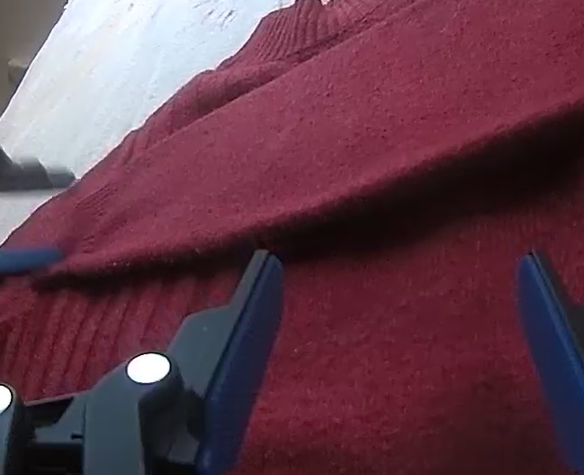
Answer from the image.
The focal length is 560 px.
Operator: What's the distance from my viewpoint to the point at (337, 104)?
Robot: 25.4 centimeters
Operator: From where the camera is, is the point at (135, 33) the more distant one compared to the point at (74, 141)? (yes/no)
Robot: Yes
Operator: Depth reading at the point at (278, 230)?
Robot: 22.2 centimeters
Operator: Guess how far the point at (51, 41) is from the lens.
Robot: 109.5 centimeters
Operator: Say the depth of the point at (415, 127).
Robot: 20.5 centimeters
Operator: What's the depth to the point at (138, 77)?
Robot: 59.5 centimeters
